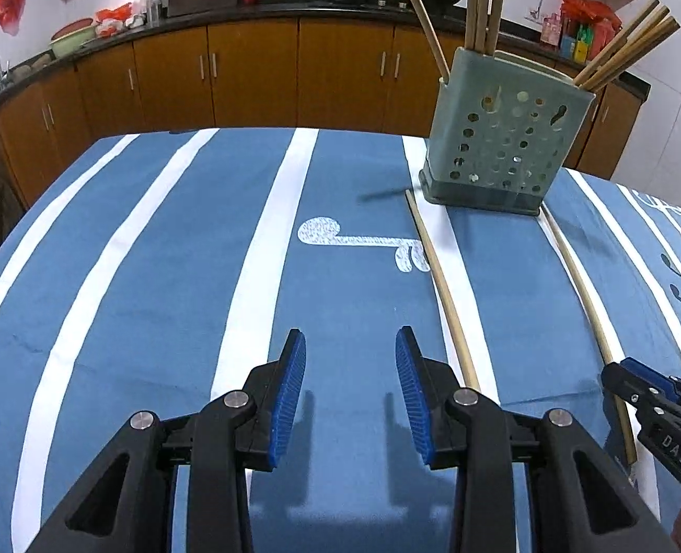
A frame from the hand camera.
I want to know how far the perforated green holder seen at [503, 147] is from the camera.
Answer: Roughly 238 millimeters
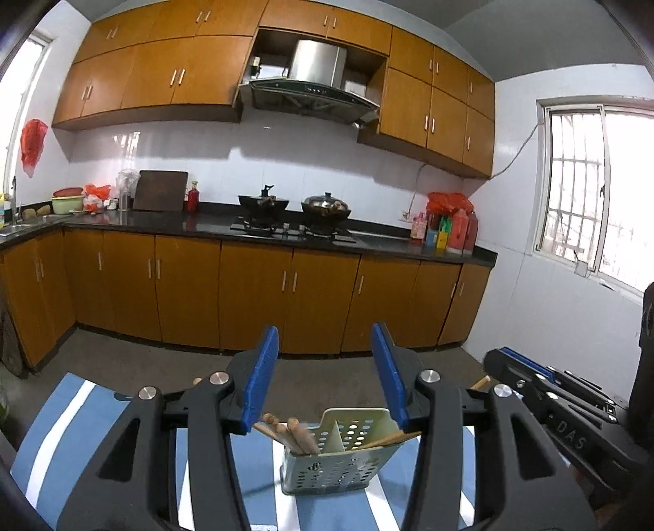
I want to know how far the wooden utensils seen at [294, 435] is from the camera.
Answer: Roughly 132 millimeters
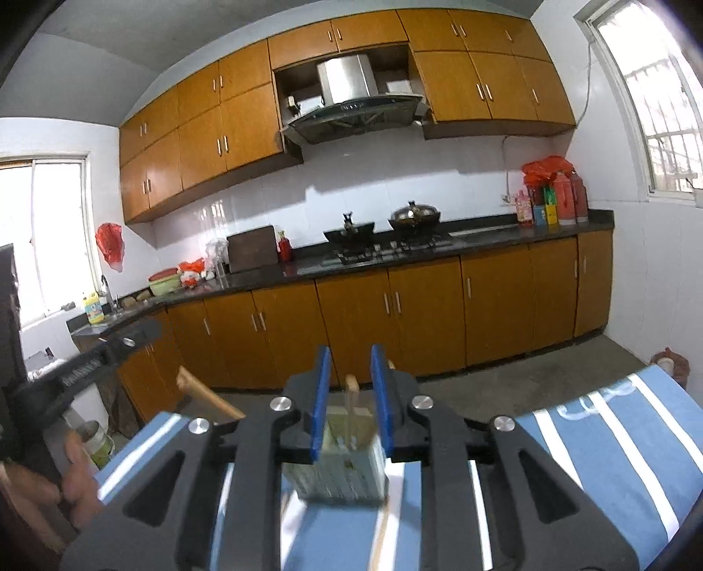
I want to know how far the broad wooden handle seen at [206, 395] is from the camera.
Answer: Roughly 209 millimeters
